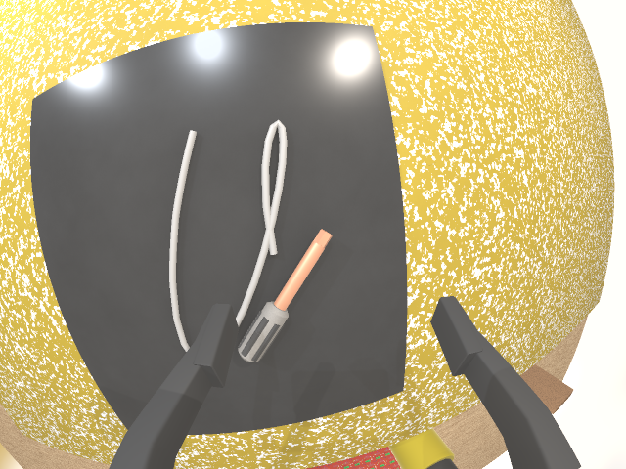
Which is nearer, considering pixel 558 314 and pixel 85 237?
pixel 85 237

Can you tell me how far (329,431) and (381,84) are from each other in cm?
33.9

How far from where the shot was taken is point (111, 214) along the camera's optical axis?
0.149 metres

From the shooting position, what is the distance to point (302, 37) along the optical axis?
0.514 ft

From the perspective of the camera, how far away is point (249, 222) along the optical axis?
0.567 ft

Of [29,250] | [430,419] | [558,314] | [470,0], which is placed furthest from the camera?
[558,314]

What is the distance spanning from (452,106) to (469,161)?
5.4cm

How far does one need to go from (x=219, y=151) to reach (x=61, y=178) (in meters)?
0.140

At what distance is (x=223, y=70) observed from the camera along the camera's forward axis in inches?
5.92

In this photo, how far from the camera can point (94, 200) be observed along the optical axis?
0.472ft

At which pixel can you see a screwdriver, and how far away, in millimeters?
(277, 309), 170 millimeters

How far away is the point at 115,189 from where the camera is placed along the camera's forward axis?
0.147 meters

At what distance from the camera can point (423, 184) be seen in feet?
0.650

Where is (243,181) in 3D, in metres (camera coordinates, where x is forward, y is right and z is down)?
(0.167, -0.047, -0.036)

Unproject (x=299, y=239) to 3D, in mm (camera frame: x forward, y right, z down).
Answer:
(182, -9, 4)

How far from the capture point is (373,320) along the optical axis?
0.678ft

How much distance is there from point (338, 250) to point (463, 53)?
0.239 m

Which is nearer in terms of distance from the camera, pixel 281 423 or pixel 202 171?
pixel 202 171
